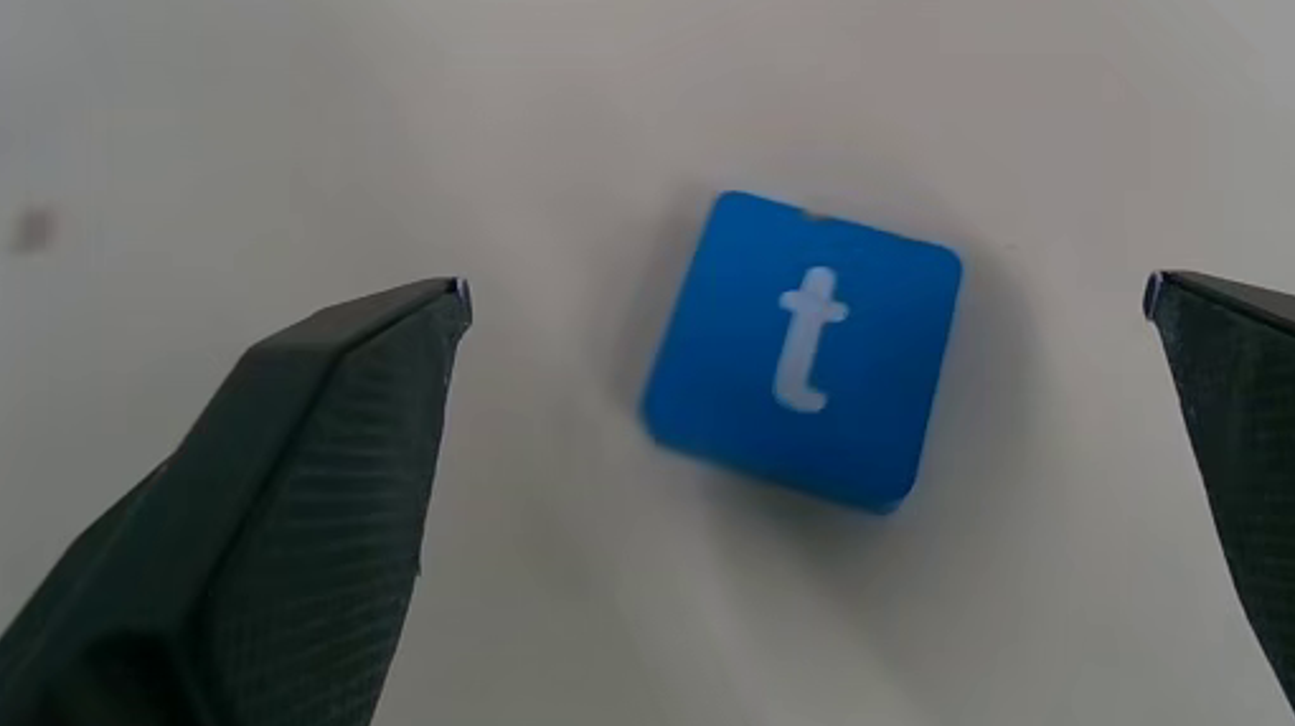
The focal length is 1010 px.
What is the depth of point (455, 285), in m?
0.102
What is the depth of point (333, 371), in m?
0.073
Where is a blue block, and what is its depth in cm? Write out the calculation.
Position in the image: (796, 371)
Edges: (674, 316), (934, 386)
Apparent size = sqrt((934 - 674)^2 + (386 - 316)^2) = 269 px
Real size ≈ 3.3 cm
Depth = focal length * real size / apparent size = 1010 * 3.3 / 269 = 12.4 cm
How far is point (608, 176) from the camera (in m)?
0.142
